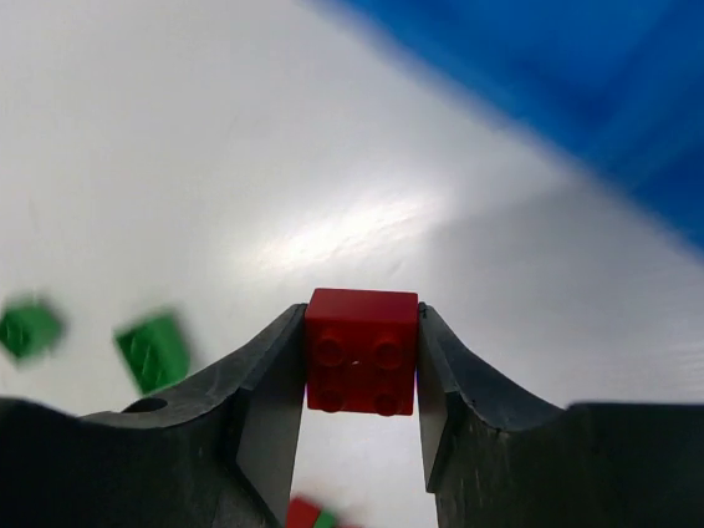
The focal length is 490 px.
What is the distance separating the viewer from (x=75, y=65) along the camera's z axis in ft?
1.036

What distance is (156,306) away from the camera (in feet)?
1.077

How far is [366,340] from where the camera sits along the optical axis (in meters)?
0.132

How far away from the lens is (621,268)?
244mm

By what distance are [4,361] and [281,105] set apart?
0.937 ft

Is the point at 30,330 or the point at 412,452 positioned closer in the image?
the point at 412,452

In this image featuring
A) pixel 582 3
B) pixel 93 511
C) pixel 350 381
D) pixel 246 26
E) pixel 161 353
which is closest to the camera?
pixel 93 511

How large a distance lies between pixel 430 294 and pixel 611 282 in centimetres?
9.5

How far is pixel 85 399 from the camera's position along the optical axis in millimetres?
358

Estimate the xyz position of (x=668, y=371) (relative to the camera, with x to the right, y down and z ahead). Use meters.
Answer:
(0.166, 0.056, 0.245)

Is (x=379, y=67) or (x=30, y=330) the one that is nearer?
(x=379, y=67)

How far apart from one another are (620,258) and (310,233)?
0.557 ft

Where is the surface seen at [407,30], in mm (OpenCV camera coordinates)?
(25, -105, 215)

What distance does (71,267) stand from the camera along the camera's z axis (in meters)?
0.342

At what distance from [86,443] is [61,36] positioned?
13.93 inches

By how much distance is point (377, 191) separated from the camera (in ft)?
0.899

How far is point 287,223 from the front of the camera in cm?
29.2

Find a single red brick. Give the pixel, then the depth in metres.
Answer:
(361,354), 0.134 metres
